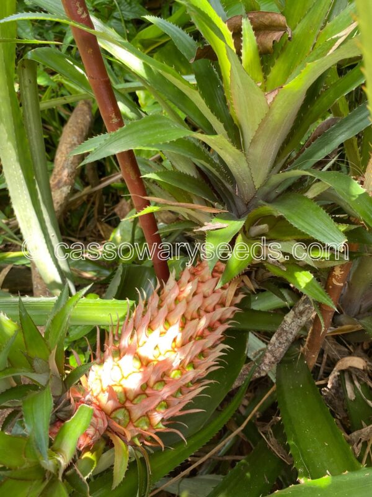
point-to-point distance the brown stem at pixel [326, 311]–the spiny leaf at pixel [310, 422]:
9.9 cm
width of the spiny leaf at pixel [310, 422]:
4.1 cm
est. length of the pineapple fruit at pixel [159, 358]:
19.2 cm
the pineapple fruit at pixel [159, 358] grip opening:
8.7 cm
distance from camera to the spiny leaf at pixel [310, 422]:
50.6 cm
